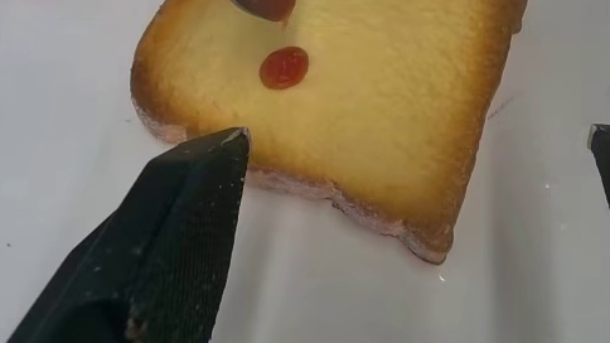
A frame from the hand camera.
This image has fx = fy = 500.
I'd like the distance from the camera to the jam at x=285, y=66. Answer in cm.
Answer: 17
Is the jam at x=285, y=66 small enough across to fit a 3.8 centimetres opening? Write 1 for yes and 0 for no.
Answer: 1
